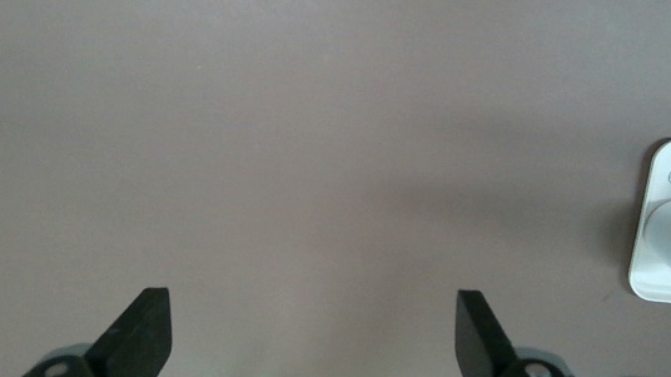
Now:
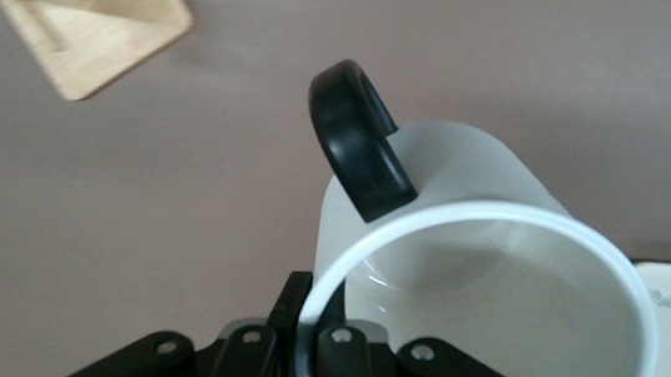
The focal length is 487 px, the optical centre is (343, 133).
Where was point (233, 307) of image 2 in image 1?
[327, 175]
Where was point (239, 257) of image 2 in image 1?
[334, 131]
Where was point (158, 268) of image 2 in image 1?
[264, 141]
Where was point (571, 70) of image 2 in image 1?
out of view
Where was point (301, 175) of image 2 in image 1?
[389, 60]
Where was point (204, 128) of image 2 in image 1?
[308, 19]
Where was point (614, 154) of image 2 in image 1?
[656, 43]
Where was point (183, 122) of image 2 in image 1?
[290, 13]
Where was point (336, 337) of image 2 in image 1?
on the gripper
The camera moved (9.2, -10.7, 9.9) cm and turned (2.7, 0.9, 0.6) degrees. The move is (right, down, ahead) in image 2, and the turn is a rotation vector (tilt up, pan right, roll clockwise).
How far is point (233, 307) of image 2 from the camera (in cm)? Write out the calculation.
In image 1: (327, 175)
Lens distortion: small
Corrected for the turn = (327, 175) rotated by (-2.7, -0.9, -0.6) degrees = (320, 198)
Parallax in y = 198 - 307 = -109 px
Pixels from centre = 198 - 133 = 65 px
Depth = (focal length * move down - pixels from centre * move ahead) / parallax = (487 * (-10.7) - 65 * 9.9) / (-109) = (-5210.9 - 643.5) / (-109) = -5854.4 / (-109) = 53.7 cm
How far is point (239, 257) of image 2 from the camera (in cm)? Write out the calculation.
In image 1: (334, 131)
Lens distortion: small
Corrected for the turn = (334, 131) rotated by (-2.7, -0.9, -0.6) degrees = (326, 154)
Parallax in y = 154 - 257 = -103 px
Pixels from centre = 154 - 133 = 21 px
Depth = (focal length * move down - pixels from centre * move ahead) / parallax = (487 * (-10.7) - 21 * 9.9) / (-103) = (-5210.9 - 207.9) / (-103) = -5418.8 / (-103) = 52.6 cm
